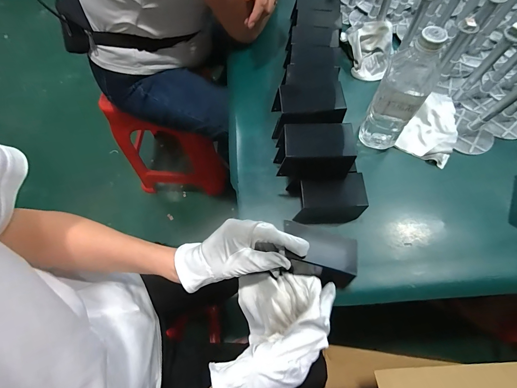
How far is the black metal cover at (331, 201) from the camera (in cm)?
40.7
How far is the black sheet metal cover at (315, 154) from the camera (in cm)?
38.3
